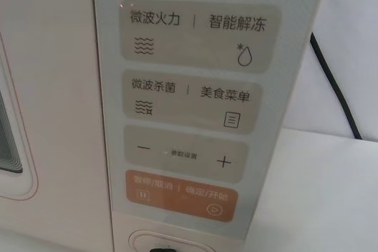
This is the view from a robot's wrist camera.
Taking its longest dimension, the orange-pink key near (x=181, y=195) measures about 0.059 m.
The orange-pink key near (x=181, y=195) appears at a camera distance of 0.148 m.
